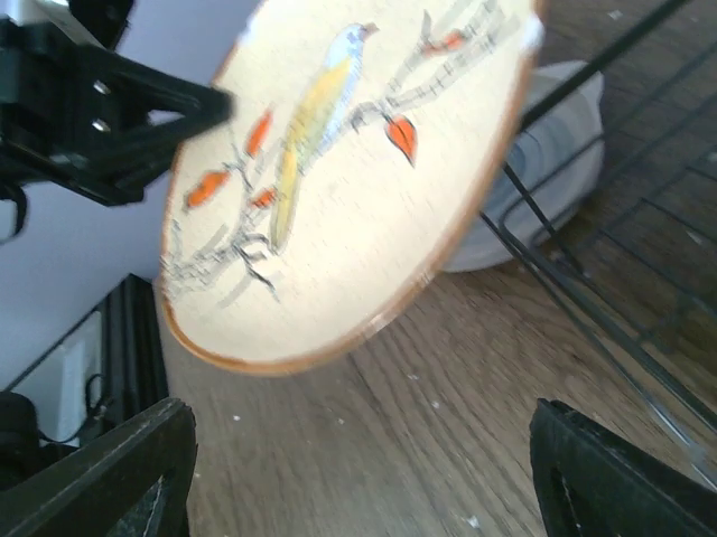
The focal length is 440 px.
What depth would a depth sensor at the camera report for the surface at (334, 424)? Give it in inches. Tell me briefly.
The depth is 12.4 in.
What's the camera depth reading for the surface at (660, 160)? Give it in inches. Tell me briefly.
I'd estimate 11.1 in.
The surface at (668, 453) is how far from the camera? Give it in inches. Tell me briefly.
About 8.1 in.
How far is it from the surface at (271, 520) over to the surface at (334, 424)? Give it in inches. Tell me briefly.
Approximately 3.1 in.
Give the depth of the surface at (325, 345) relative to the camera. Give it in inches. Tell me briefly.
I'd say 4.8 in.
